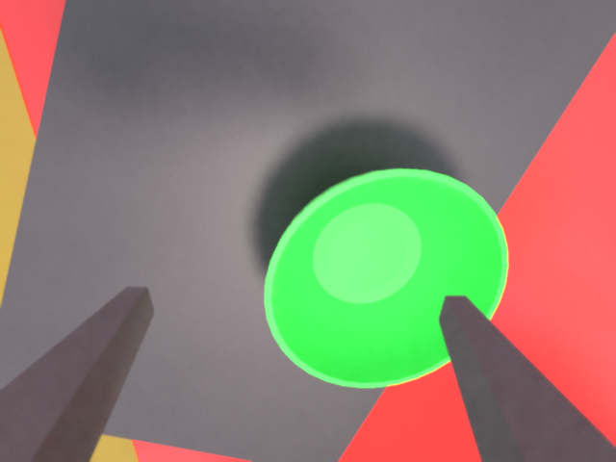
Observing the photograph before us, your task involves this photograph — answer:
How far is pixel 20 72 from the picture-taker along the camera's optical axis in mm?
165

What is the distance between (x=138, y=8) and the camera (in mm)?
159

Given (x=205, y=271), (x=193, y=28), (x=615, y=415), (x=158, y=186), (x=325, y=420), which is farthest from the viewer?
(x=615, y=415)

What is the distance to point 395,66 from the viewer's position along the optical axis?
0.182 meters

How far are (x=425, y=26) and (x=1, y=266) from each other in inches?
52.10

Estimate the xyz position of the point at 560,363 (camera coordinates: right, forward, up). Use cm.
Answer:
(18.3, 27.9, -9.6)

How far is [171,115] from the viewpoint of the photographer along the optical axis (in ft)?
0.581

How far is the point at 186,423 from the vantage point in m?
0.250

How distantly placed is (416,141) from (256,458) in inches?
9.39

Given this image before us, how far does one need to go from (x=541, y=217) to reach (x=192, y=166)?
0.659 ft

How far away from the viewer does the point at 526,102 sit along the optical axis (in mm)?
197

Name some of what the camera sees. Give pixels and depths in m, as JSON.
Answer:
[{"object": "bowl", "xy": [381, 275], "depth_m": 0.222}]

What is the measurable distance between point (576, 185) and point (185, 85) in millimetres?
220

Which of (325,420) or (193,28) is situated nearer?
(193,28)

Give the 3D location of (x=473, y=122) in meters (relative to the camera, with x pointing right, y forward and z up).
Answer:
(0.085, 0.198, 0.056)

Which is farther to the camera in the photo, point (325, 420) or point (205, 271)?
point (325, 420)

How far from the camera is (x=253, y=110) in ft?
0.594

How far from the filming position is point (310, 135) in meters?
0.189
